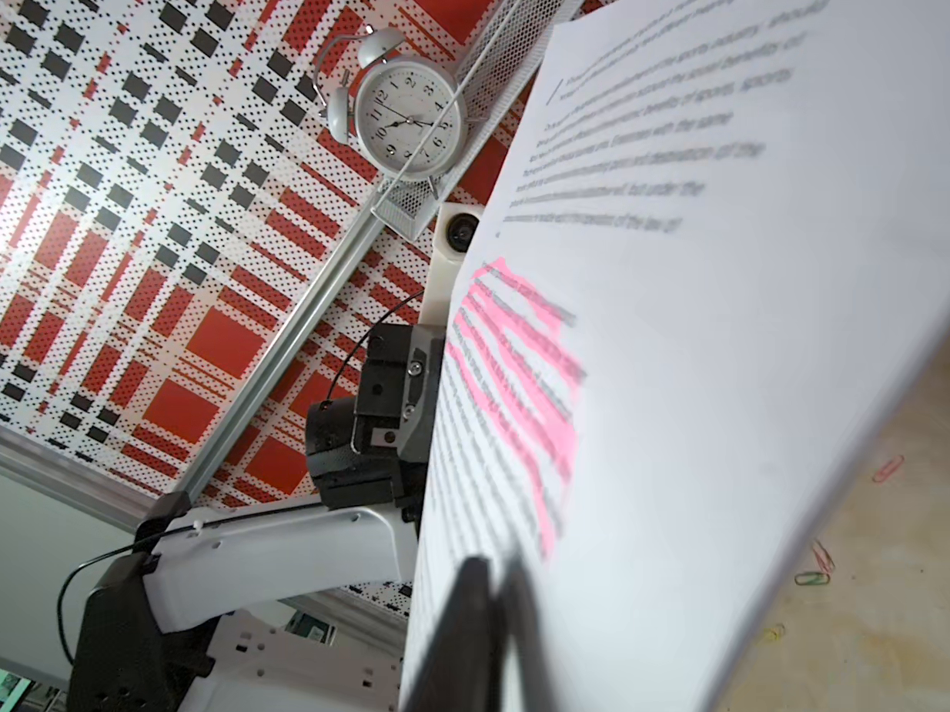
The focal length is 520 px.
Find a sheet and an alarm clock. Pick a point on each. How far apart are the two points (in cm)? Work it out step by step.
Sheet: at (796, 136), depth ~ 6.3 cm
Alarm clock: at (406, 101), depth ~ 50.6 cm
Gap across the image ~ 21.6 cm
Depth gap = 50.6 - 6.3 = 44.3 cm
Straight-line distance = sqrt(gap across the image**2 + depth gap**2) = sqrt(21.6**2 + 44.3**2) = 49.3 cm
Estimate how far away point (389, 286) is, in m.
0.658
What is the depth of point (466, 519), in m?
0.119
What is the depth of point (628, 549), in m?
0.073
